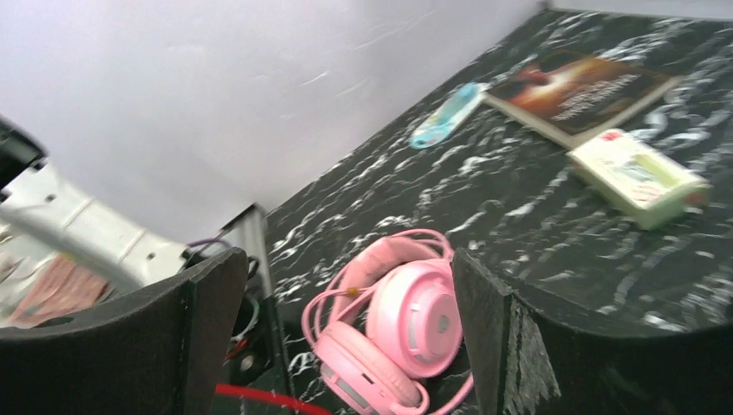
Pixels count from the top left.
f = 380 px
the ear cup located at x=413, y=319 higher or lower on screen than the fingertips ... lower
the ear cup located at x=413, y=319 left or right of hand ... right
